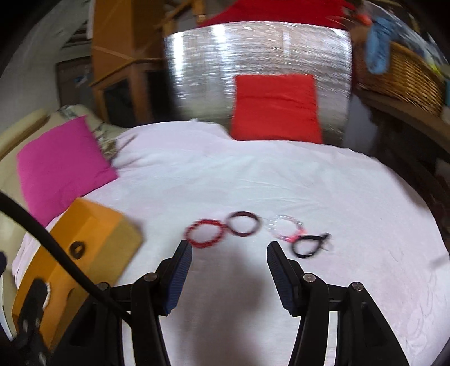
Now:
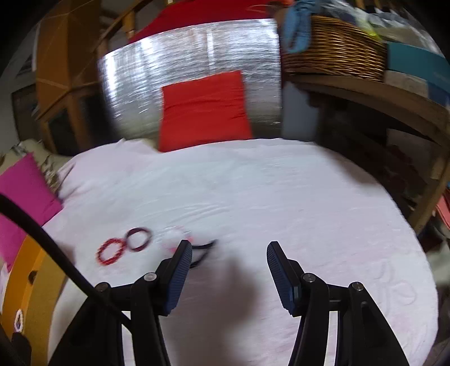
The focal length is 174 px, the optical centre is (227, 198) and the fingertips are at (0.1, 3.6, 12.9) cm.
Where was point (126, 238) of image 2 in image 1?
[226, 220]
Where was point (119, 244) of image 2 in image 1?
[218, 226]
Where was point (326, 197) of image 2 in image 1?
[396, 212]
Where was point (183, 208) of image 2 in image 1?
[285, 199]
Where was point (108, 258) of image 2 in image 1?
[202, 240]
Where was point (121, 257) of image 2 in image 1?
[221, 240]
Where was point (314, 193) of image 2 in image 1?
[388, 206]
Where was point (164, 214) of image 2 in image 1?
[267, 202]
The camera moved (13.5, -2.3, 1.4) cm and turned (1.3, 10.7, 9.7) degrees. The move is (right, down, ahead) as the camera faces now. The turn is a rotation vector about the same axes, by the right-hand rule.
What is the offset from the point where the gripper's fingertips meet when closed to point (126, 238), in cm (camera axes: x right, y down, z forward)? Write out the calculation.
Same point in image 1: (226, 220)
Lens distortion: too large to triangulate
Depth by eye ≈ 27.1 cm
Right of the camera ≈ -18.5 cm
Down from the camera ≈ 7.2 cm
Offset = (right, down, depth) − fingertips = (-18.5, 7.2, 27.1) − (0.1, 3.6, 12.9) = (-18.6, 3.6, 14.2) cm
Between the fingers? no
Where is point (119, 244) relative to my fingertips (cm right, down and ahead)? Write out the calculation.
Same point in image 1: (218, 226)
Lens distortion: too large to triangulate
Depth by eye ≈ 26.0 cm
Right of the camera ≈ -19.5 cm
Down from the camera ≈ 8.3 cm
Offset = (right, down, depth) − fingertips = (-19.5, 8.3, 26.0) − (0.1, 3.6, 12.9) = (-19.6, 4.7, 13.1) cm
Between the fingers? no
